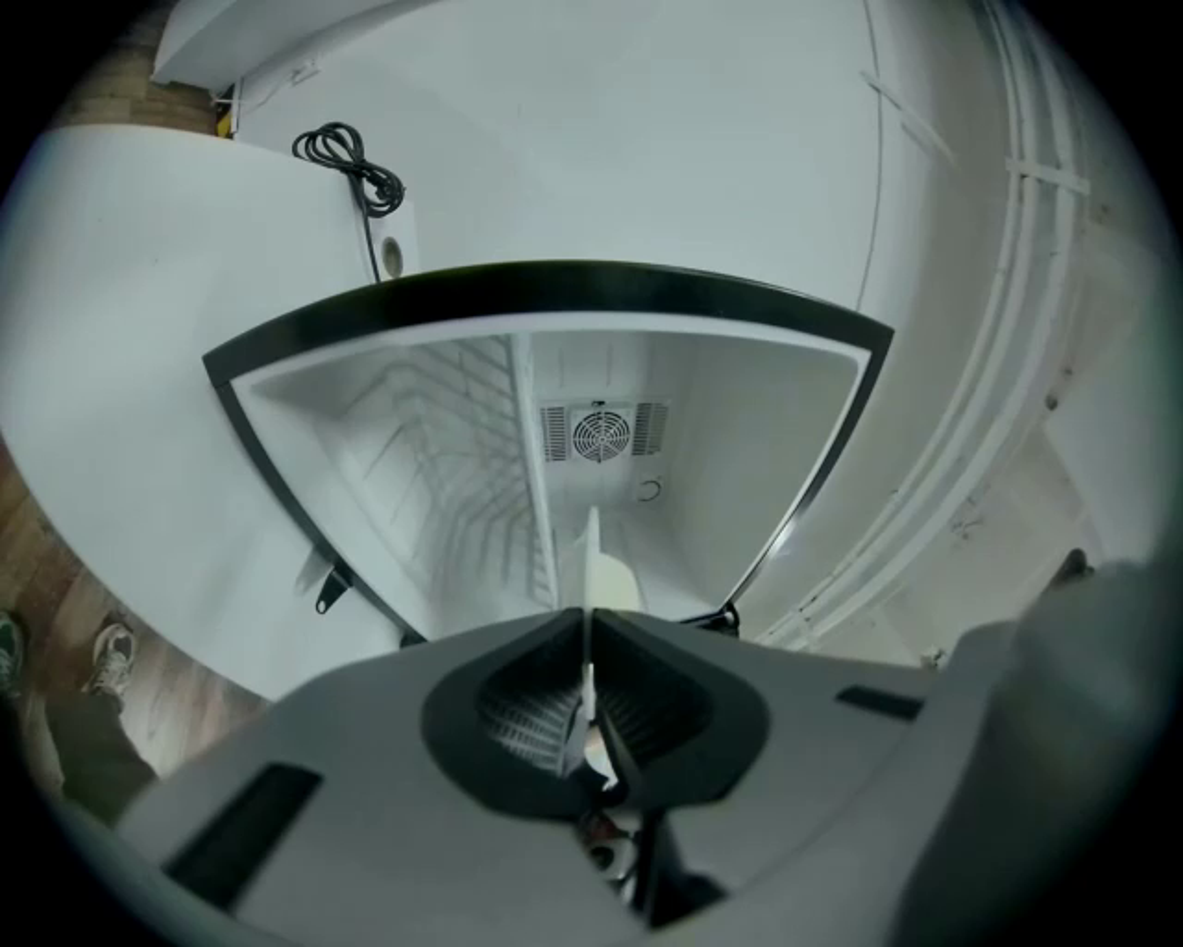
the fan grille at (601, 435) grip opening:
7.8 cm.
the fan grille at (601, 435) distance to camera:
38.1 cm.
